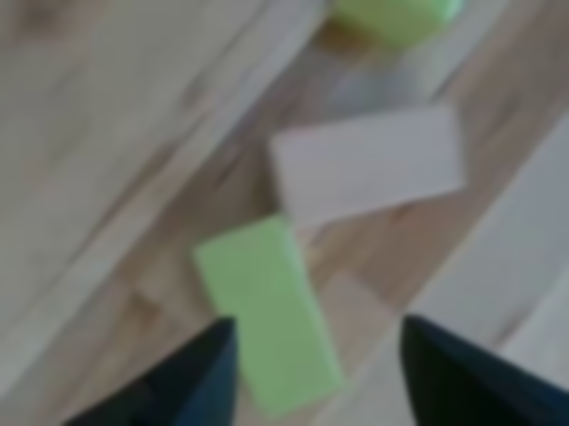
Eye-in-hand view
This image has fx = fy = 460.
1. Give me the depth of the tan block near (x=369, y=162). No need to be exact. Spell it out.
One hundred fifty-five millimetres.
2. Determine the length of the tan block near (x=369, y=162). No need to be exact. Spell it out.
Sixty-nine millimetres.
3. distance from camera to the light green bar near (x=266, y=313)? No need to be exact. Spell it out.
One hundred fifty-five millimetres.
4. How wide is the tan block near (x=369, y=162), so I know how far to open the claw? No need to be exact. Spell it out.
Thirty-two millimetres.
